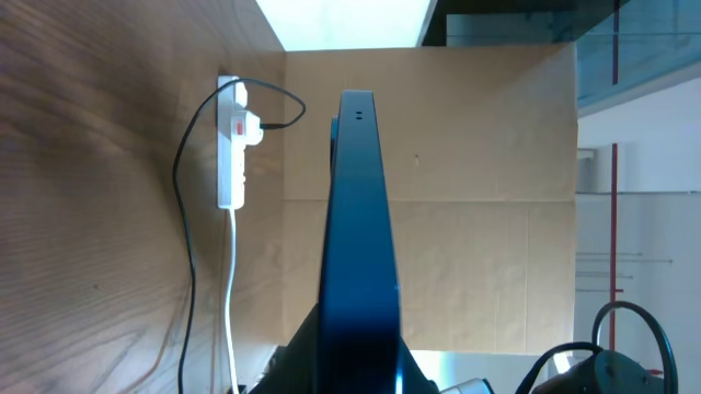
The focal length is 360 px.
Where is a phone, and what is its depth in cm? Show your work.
Position in the image: (358, 234)
Opposite edges: (324, 241), (392, 244)
Apparent size = √((392 - 324)² + (244 - 241)²) = 68 px
Actual size ≈ 1.3 cm
Distance = focal length × actual size / apparent size = 360 × 1.3 / 68 = 6.9 cm
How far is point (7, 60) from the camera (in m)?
0.229
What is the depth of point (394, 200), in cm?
93.3
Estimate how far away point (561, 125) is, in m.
0.884
